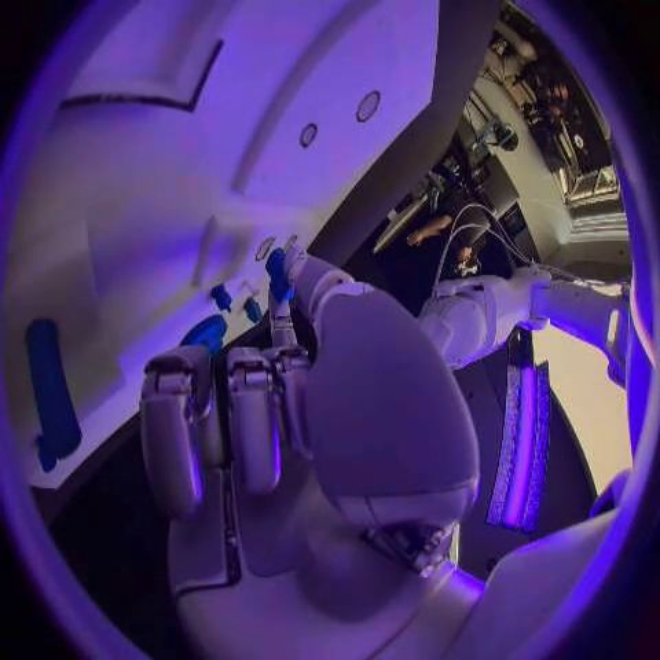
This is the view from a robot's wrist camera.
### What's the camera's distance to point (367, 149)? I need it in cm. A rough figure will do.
14 centimetres

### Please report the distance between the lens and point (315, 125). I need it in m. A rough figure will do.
0.08 metres

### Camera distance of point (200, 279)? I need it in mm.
111 millimetres

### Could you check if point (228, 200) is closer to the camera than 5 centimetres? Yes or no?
No

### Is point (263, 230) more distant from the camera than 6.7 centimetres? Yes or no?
Yes

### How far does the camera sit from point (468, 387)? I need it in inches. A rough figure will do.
64 inches

